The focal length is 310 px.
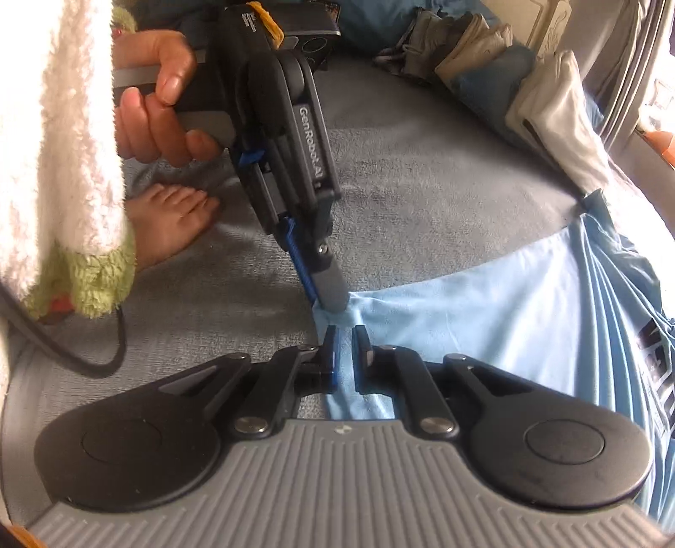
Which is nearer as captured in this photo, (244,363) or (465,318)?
(244,363)

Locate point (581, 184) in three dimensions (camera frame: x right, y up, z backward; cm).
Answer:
(37.3, 12.6, -38.4)

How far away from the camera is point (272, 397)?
0.065 meters

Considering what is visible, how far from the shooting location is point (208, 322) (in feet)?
0.597

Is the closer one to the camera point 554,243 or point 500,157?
point 554,243

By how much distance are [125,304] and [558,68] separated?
25.14 inches

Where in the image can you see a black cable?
(92, 369)

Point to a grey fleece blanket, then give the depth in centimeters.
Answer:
(422,168), 32.5 centimeters

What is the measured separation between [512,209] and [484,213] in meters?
0.052

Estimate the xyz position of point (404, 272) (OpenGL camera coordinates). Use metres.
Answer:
(0.044, -0.006, -0.227)

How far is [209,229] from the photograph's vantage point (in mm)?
228

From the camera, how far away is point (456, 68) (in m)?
0.437

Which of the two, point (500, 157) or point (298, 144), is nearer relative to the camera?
point (298, 144)

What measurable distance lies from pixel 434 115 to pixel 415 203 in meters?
0.247

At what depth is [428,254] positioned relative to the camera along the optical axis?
24.4cm

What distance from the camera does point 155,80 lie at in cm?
13.5

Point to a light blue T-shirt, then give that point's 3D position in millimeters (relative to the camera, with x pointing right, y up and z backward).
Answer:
[484, 320], at (102, -40, -210)

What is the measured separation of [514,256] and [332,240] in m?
0.167

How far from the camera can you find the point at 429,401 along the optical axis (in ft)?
0.211

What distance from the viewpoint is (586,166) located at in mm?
387
